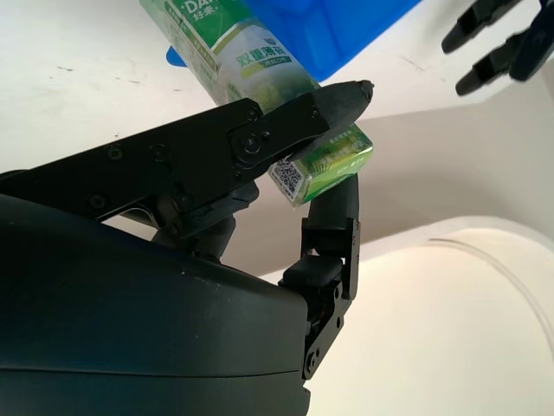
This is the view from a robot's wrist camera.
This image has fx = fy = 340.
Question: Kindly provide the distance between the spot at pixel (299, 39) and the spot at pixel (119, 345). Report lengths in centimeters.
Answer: I'd say 28.9 cm.

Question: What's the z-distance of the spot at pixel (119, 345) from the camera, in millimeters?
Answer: The camera is 55 mm from the spot at pixel (119, 345).

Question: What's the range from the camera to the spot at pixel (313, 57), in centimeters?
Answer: Approximately 28.6 cm.

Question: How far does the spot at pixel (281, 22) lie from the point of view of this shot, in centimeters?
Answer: Somewhere near 28.6 cm.

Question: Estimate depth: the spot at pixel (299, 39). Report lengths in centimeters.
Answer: The spot at pixel (299, 39) sits about 28.8 cm away.

